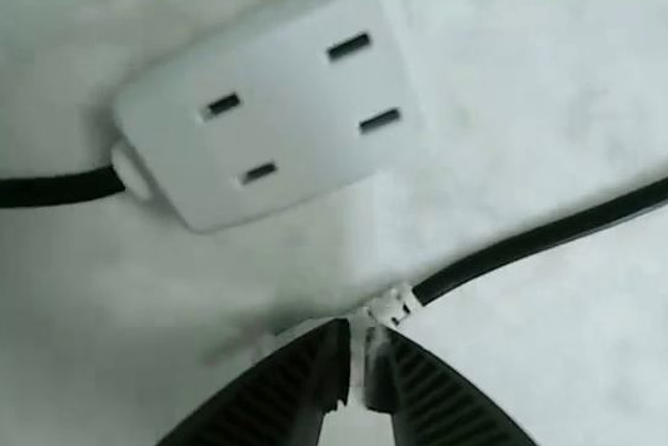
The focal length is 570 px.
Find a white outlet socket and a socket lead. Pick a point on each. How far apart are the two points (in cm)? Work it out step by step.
White outlet socket: pixel (270, 104), depth ≈ 10.4 cm
Socket lead: pixel (38, 189), depth ≈ 12.1 cm
Offset across the image ≈ 5.4 cm
Depth offset = 12.1 - 10.4 = 1.7 cm
Straight-line distance = √(offset across the image² + depth offset²) = √(5.4² + 1.7²) = 5.7 cm
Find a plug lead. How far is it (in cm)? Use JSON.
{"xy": [599, 217], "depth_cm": 12.7}
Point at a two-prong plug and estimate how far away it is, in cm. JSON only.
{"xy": [390, 302], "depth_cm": 13.8}
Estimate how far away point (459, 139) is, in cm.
11.9
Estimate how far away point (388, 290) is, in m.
0.14
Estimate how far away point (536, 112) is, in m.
0.12
